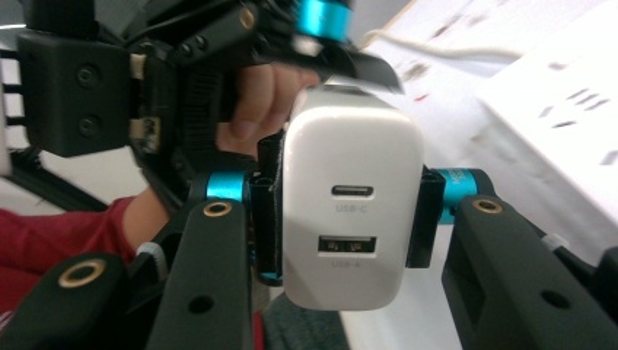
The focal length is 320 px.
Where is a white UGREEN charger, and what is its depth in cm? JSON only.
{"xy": [353, 146], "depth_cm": 7.4}
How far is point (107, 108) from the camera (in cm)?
13.4
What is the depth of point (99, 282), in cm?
5.5
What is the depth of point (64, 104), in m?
0.12
